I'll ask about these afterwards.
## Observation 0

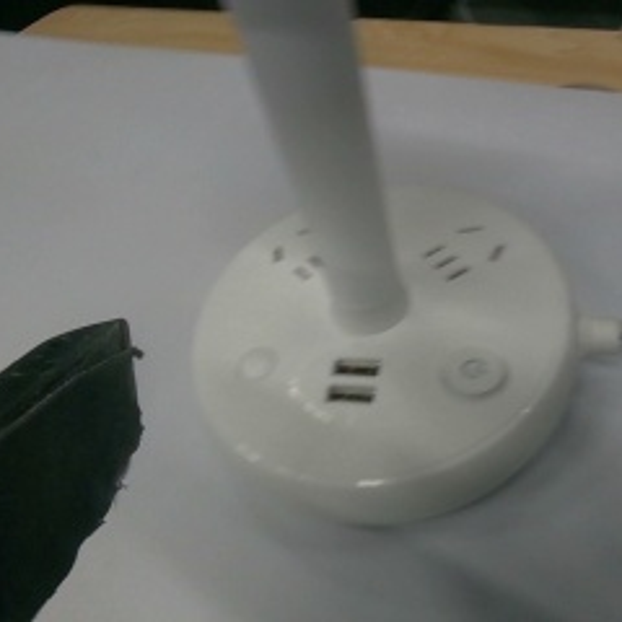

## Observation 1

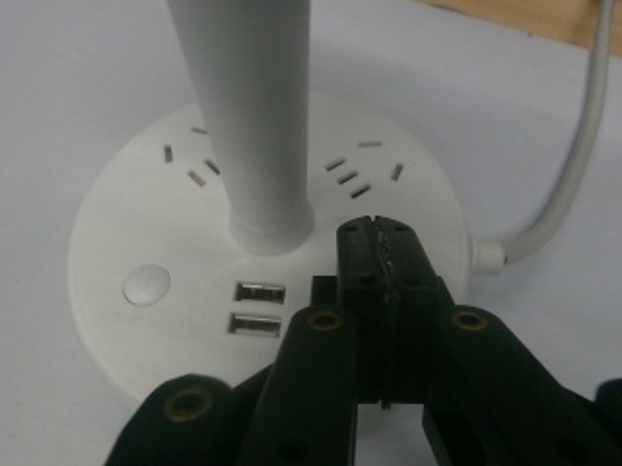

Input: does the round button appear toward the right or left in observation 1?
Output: Left.
